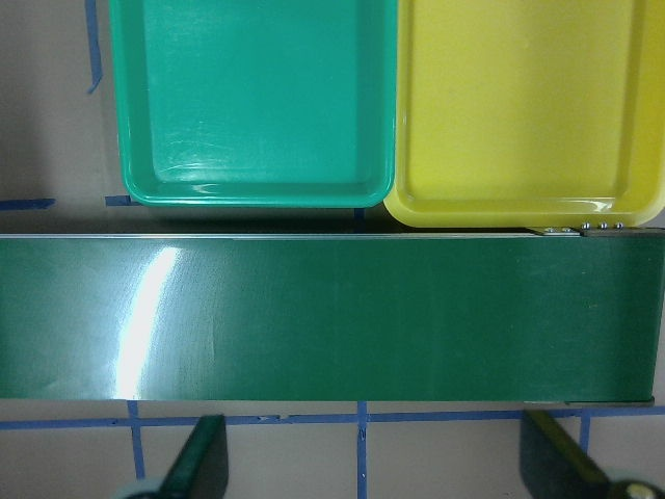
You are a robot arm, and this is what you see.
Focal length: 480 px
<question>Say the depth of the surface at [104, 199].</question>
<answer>Approx. 47.4 cm.</answer>
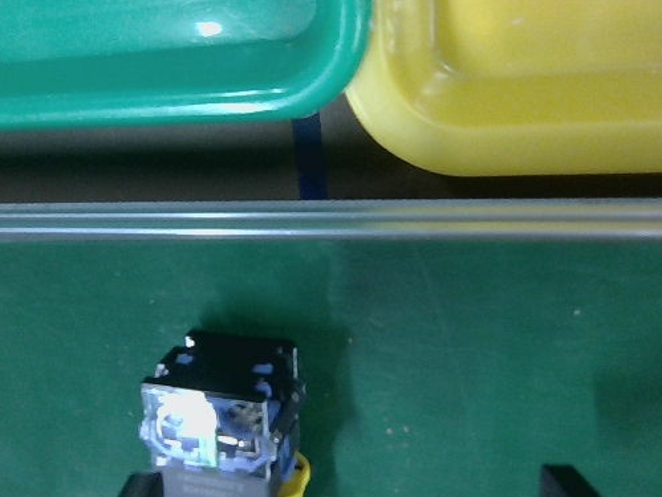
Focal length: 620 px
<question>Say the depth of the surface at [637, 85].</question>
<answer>Approx. 17.9 cm.</answer>
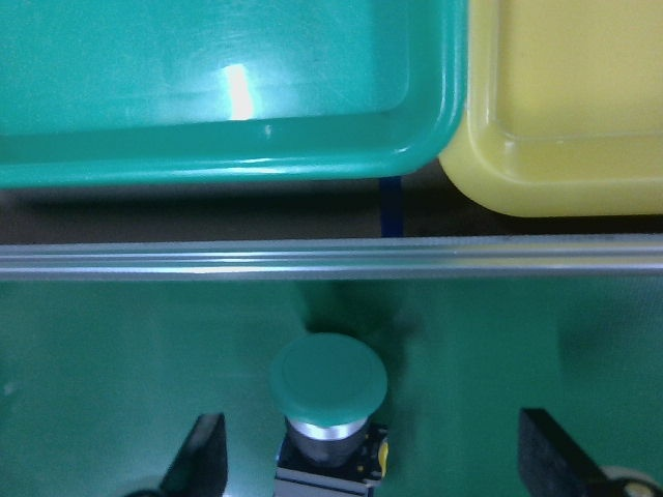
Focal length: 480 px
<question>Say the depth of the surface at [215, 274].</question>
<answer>Approx. 16.9 cm.</answer>
